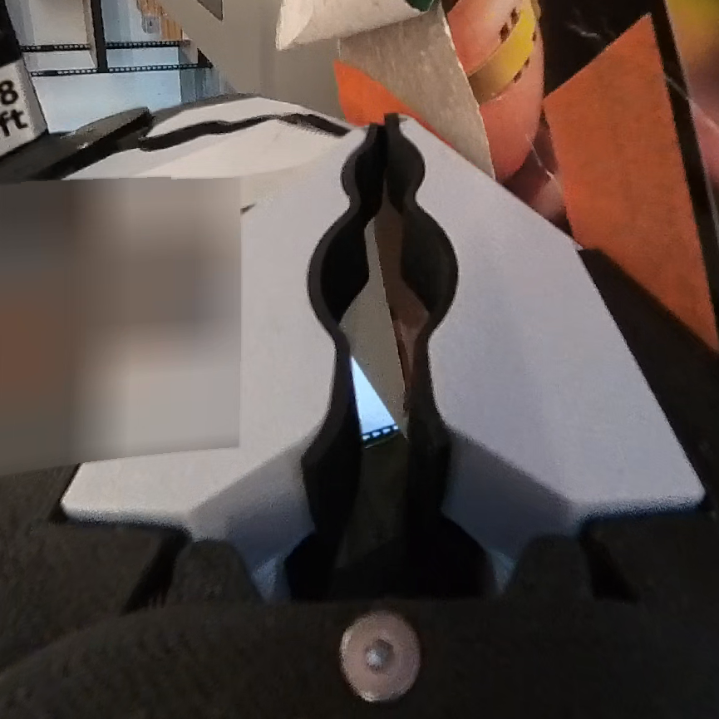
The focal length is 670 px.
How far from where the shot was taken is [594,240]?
0.094 metres

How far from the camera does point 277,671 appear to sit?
5.7cm

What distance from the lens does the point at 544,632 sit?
58 millimetres

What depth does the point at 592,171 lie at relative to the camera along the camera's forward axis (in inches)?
3.47

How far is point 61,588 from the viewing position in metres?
0.067

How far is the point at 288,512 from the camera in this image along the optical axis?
0.252ft

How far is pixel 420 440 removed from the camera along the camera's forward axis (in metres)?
0.082

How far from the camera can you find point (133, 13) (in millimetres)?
3961

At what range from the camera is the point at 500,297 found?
88 mm

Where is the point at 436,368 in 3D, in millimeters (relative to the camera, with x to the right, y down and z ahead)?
(10, -1, 81)
